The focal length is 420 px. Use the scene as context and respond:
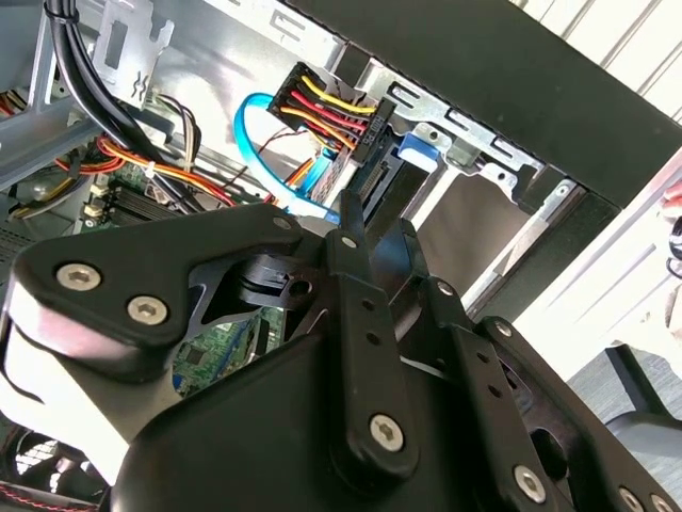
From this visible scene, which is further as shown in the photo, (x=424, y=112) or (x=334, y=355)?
(x=424, y=112)

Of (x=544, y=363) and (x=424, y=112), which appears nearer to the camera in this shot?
(x=544, y=363)

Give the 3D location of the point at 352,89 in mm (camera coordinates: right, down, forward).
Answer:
(5, -62, 158)

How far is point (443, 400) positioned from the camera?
0.085m

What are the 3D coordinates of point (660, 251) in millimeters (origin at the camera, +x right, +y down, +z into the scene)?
(292, -2, 380)

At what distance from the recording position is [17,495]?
0.307m

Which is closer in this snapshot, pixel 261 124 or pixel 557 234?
pixel 557 234

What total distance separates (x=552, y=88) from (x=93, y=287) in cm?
15.4

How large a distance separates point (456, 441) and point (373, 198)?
0.428 feet

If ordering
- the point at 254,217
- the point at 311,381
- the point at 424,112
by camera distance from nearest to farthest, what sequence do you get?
the point at 311,381 < the point at 254,217 < the point at 424,112

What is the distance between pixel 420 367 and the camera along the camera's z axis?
3.66 inches

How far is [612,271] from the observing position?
39.8 cm

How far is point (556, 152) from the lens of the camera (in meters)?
0.159

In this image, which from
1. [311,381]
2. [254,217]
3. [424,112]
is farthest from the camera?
[424,112]

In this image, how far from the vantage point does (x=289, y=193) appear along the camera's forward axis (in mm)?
178

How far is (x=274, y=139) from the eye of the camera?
331 millimetres

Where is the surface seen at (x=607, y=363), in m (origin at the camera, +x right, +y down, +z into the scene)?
(1.034, 0.423, 1.610)

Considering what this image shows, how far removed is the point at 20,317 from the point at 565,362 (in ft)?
1.658

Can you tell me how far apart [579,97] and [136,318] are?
159mm

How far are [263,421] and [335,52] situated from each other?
0.127 m

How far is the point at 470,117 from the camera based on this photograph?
15.7 centimetres

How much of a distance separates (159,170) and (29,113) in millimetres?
64

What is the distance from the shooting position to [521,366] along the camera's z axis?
0.106 meters
